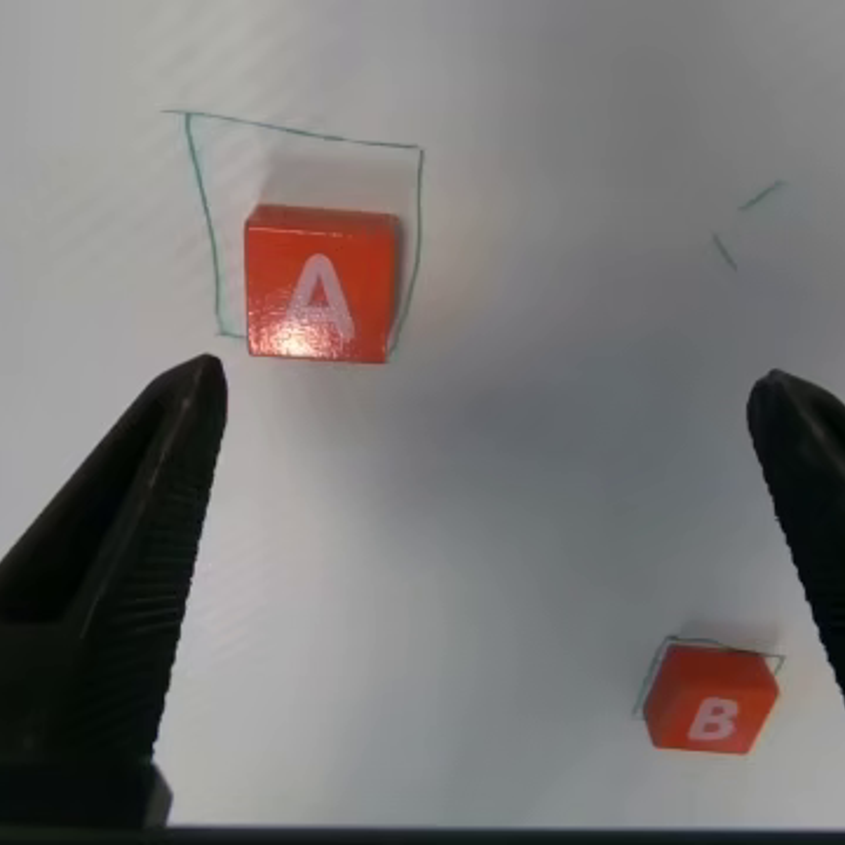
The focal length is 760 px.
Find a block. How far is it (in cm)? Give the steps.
Location: (320, 249)
Edges: (246, 278), (398, 289)
Size in pixels = √((398 - 246)² + (289 - 278)²) = 152 px
Physical size ≈ 3.1 cm
Distance = focal length · physical size / size in pixels = 760 · 3.1 / 152 = 15.5 cm
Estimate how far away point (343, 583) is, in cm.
21.3
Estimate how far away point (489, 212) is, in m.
0.163
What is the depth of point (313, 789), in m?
0.257
